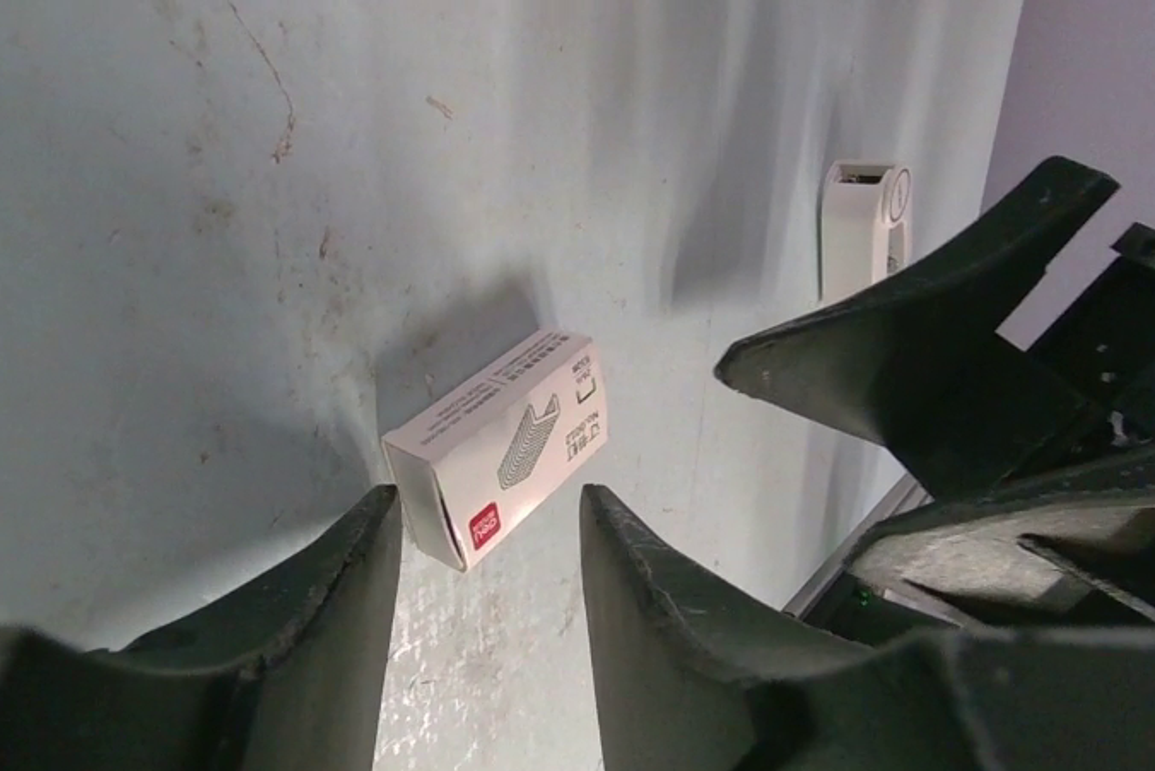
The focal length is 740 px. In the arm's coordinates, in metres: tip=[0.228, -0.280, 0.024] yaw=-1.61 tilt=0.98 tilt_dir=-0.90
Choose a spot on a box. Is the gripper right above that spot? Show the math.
Box: pixel (487, 452)
Spot straight below the gripper: (476, 494)
Gap right in the picture ≈ 0.004 m
Gap up in the picture ≈ 0.008 m
Picture right, in the arm's axes = (cos(yaw), sin(yaw)) = (cos(-1.61), sin(-1.61)) = (-0.039, -0.999)
Picture up, in the arm's axes = (-sin(yaw), cos(yaw)) = (0.999, -0.039)
Move = gap right * picture right + gap up * picture up = 0.004 * (-0.039, -0.999) + 0.008 * (0.999, -0.039) = (0.008, -0.004) m
Goal = tip + move = (0.228, -0.280) + (0.008, -0.004) = (0.236, -0.284) m
Length of the move = sqrt(0.008^2 + (-0.004)^2) = 0.009 m
Lined up (within 0.02 m)? 0.009 < 0.02, so yes
